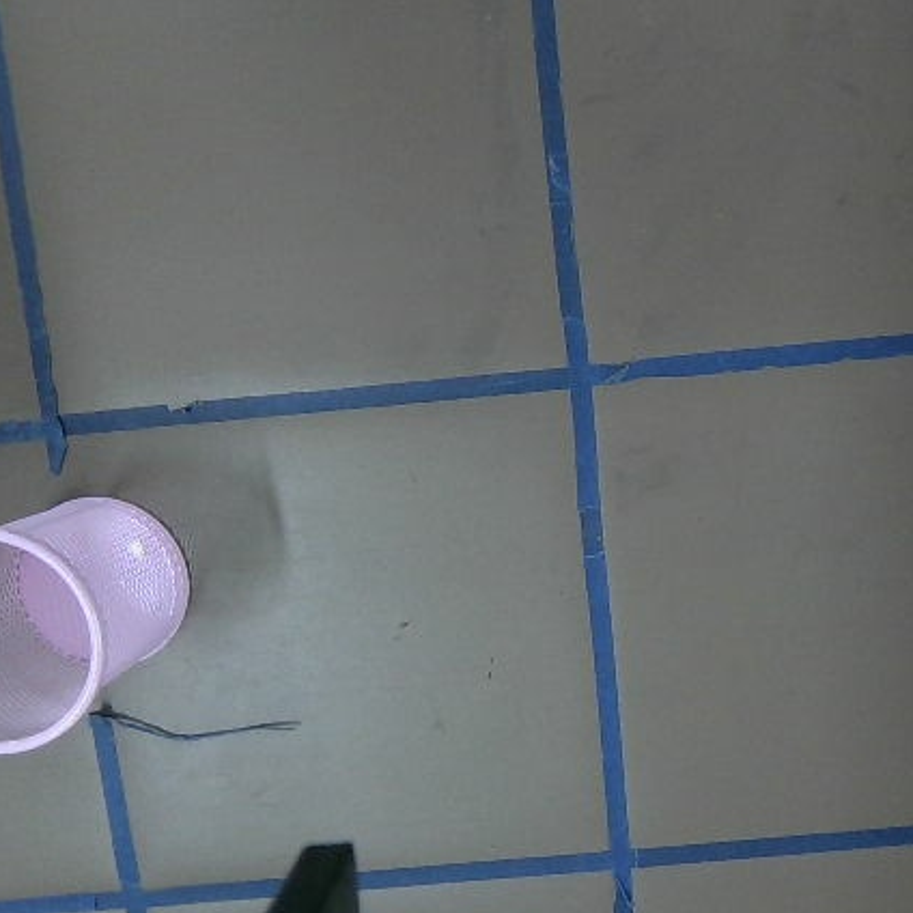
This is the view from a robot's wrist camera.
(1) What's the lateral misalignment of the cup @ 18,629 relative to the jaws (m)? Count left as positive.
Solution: +0.27
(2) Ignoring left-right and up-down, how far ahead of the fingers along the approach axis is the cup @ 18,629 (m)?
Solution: 0.30
